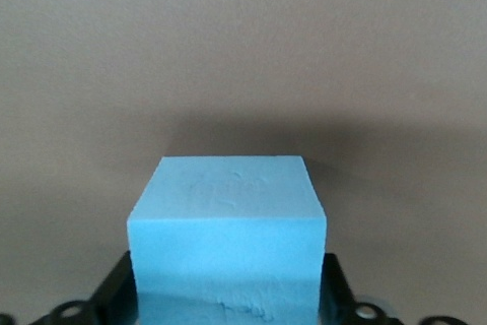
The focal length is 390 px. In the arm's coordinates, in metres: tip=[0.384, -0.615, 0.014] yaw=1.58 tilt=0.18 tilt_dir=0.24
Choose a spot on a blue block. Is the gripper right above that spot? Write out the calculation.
Blue block: at (224, 257)
Where the gripper would land: (231, 267)
Error right in the picture ≈ -0.001 m
Error up in the picture ≈ 0.028 m
Picture right, in the arm's axes = (cos(yaw), sin(yaw)) = (cos(1.58), sin(1.58)) = (-0.009, 1.000)
Picture up, in the arm's axes = (-sin(yaw), cos(yaw)) = (-1.000, -0.009)
Move = error right * picture right + error up * picture up = -0.001 * (-0.009, 1.000) + 0.028 * (-1.000, -0.009) = (-0.028, -0.001) m
Goal = tip + move = (0.384, -0.615) + (-0.028, -0.001) = (0.356, -0.616) m
Length of the move = sqrt((-0.028)^2 + (-0.001)^2) = 0.028 m
Lined up (within 0.02 m)? 0.028 >= 0.02, so no
